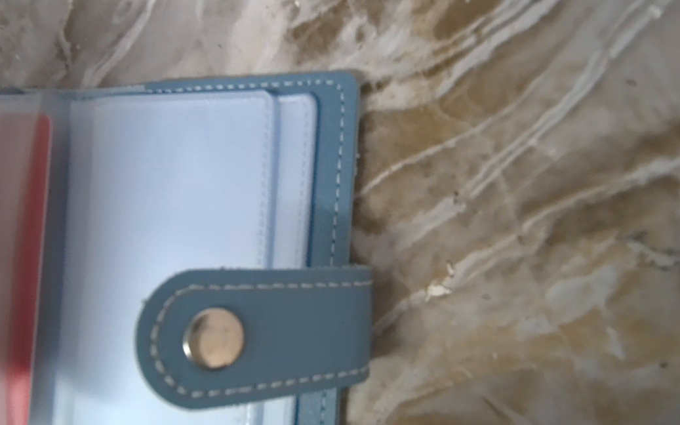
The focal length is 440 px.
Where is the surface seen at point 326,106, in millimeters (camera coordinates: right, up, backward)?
(-3, 21, -102)

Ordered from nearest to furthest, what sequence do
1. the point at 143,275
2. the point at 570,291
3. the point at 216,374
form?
1. the point at 216,374
2. the point at 570,291
3. the point at 143,275

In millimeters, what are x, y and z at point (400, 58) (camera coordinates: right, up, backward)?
(13, 32, -105)

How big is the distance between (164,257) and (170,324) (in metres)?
0.045

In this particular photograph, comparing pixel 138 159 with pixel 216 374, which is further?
pixel 138 159

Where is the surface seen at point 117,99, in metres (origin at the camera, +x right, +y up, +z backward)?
(-0.058, 0.027, -0.116)

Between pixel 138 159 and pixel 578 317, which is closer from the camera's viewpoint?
pixel 578 317

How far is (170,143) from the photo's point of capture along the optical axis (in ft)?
0.356

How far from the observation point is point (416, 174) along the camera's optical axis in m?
0.101

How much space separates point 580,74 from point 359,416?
0.270 ft

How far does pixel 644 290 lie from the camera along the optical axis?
0.086 meters

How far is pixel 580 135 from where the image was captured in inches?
3.64

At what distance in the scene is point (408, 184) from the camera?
0.101 meters

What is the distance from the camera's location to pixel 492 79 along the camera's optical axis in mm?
99

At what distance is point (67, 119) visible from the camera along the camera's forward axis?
121 mm

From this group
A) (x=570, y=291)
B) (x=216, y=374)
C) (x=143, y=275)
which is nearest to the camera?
(x=216, y=374)

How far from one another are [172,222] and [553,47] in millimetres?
92

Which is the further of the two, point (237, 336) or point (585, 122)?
point (585, 122)

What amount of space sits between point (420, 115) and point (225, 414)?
79 mm

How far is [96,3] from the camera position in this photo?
133 millimetres

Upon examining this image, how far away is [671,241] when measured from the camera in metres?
0.086

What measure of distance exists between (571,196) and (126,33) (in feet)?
0.398

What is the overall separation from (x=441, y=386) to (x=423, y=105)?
5.8cm
